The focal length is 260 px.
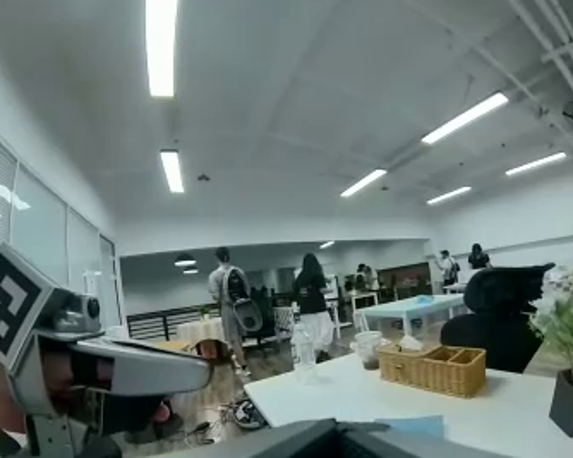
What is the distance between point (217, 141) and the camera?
4.218 m

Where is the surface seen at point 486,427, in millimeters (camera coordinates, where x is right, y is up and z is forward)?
(352, -346, 281)

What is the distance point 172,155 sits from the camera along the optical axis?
10.142 ft

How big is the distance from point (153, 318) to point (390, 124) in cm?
541.5

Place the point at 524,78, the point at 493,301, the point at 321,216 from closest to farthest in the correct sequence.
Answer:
the point at 493,301 → the point at 524,78 → the point at 321,216

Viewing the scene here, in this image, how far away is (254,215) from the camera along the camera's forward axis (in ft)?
17.388

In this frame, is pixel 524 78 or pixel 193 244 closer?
pixel 524 78

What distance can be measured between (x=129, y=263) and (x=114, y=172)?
1784 mm

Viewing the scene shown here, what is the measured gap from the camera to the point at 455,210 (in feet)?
18.515

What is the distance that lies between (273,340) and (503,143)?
235.62 inches

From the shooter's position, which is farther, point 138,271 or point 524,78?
point 138,271

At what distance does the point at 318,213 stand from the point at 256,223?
1317mm

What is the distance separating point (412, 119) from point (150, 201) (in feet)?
15.610

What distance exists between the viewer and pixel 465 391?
40.7 cm

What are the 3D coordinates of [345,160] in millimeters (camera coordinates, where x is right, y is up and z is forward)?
(1122, 1375, 5044)

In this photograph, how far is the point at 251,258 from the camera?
537.9 centimetres

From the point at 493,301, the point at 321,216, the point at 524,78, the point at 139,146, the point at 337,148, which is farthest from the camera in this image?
the point at 321,216

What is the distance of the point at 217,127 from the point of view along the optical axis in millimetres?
3905

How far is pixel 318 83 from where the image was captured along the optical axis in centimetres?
322.9

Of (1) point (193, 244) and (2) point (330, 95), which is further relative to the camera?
(1) point (193, 244)

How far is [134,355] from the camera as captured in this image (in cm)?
16.2

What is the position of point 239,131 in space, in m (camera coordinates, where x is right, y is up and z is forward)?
(-0.738, 1.504, 4.051)

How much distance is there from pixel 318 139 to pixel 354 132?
610 millimetres
